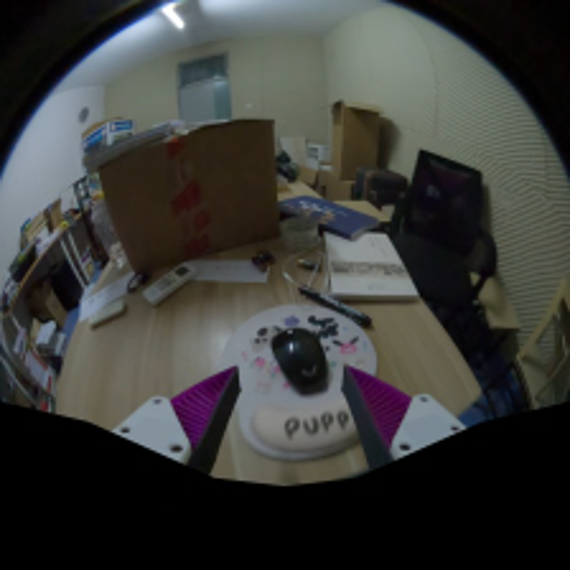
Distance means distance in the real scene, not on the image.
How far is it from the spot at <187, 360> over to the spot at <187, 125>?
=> 51.6 centimetres
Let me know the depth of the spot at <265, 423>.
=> 23.0 centimetres
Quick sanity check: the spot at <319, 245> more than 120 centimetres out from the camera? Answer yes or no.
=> no
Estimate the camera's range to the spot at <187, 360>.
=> 31.5 centimetres
